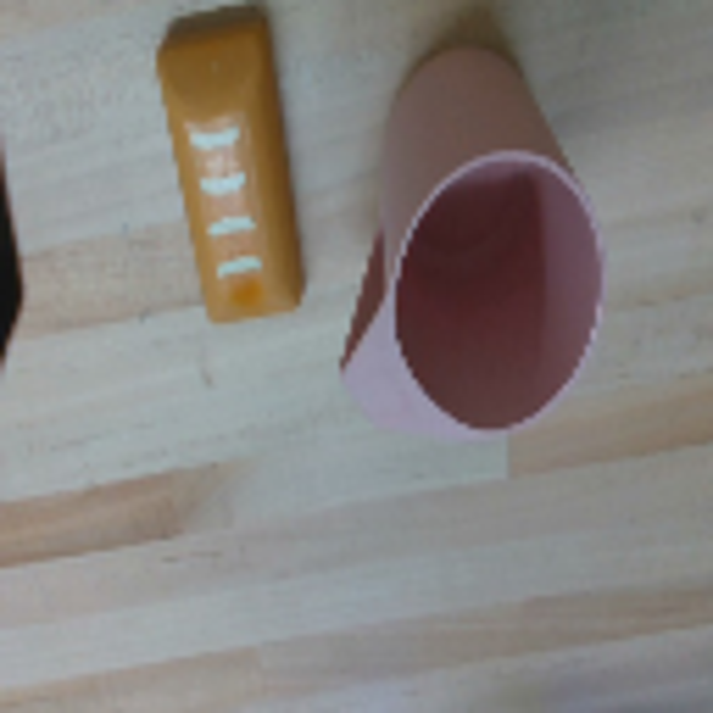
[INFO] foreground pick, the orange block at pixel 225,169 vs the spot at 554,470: the orange block at pixel 225,169
